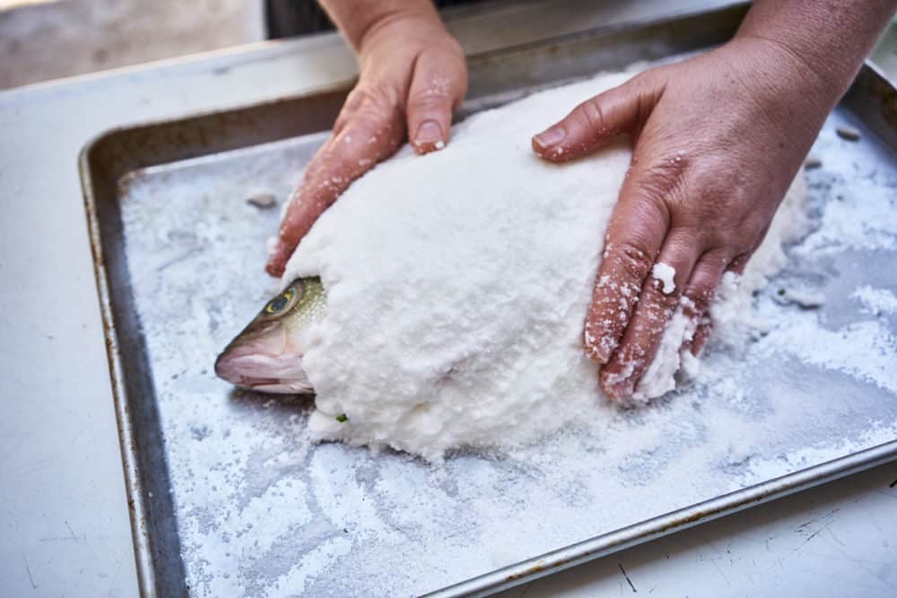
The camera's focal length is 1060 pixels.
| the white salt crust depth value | 49.3 cm. |
